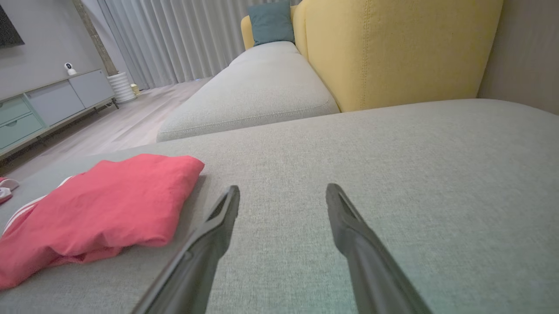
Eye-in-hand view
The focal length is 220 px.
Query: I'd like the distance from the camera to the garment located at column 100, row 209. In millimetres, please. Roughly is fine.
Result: about 190 millimetres
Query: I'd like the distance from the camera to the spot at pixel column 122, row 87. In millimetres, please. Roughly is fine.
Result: about 2860 millimetres
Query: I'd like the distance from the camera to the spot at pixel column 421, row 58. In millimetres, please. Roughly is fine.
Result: about 445 millimetres
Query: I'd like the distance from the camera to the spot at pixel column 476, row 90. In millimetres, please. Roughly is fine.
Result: about 491 millimetres
